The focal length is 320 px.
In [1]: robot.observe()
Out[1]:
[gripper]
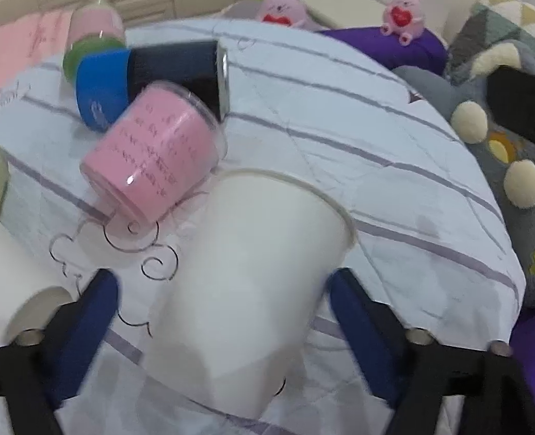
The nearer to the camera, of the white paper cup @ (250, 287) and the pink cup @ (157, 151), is the white paper cup.
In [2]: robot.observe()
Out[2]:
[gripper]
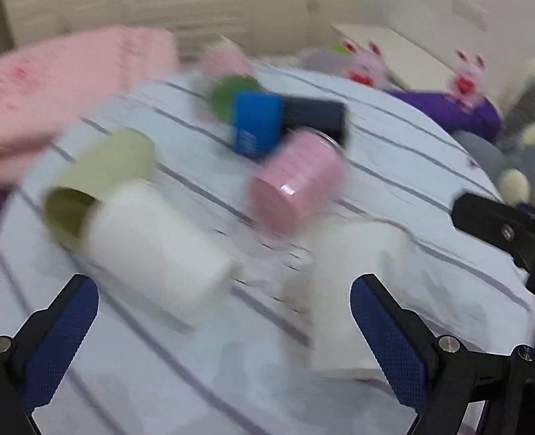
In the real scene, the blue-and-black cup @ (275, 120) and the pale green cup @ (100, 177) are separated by 6.3 inches, point to point.
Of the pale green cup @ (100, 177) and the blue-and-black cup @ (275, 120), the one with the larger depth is the blue-and-black cup.
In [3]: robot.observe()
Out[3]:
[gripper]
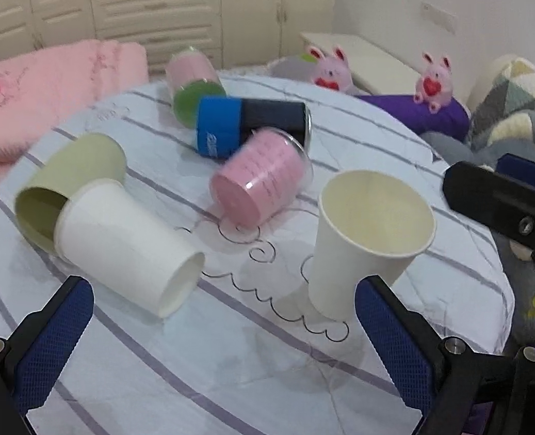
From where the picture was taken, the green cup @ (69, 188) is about 7.4 inches away.
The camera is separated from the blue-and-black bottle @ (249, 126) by 11.4 inches.
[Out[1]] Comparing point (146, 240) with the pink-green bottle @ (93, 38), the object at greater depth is the pink-green bottle @ (93, 38).
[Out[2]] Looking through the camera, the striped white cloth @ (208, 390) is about 6.9 inches away.
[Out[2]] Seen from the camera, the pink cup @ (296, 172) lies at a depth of 9.2 inches.
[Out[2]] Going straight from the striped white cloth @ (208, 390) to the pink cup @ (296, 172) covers 6.4 inches.
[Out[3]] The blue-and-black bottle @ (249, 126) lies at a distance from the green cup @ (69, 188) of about 6.8 inches.
